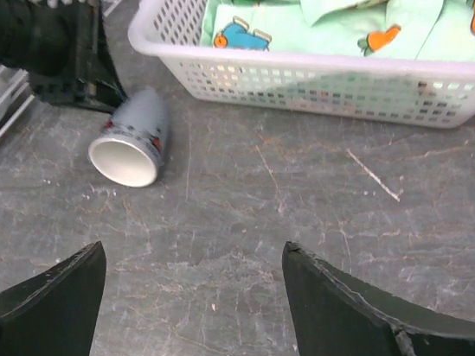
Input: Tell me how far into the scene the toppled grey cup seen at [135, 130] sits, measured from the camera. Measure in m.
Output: Looks like 0.36 metres.
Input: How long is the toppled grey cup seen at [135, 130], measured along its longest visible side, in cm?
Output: I'd say 10 centimetres.
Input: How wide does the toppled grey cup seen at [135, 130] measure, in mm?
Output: 63 millimetres, roughly.
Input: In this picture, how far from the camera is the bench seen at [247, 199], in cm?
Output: Its depth is about 36 centimetres.
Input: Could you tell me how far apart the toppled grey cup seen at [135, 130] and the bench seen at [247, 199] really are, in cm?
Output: 13 centimetres
